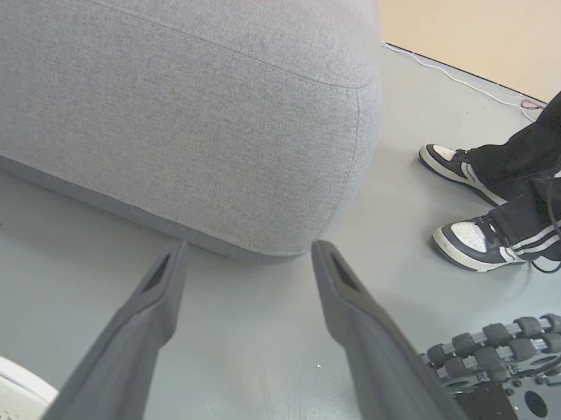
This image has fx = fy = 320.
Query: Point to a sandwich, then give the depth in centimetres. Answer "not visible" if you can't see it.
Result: not visible
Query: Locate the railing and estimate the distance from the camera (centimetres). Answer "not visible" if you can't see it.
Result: not visible
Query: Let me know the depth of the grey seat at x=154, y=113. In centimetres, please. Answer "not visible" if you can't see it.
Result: About 28.8 cm
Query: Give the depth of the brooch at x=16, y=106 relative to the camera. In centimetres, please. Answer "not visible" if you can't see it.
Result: not visible
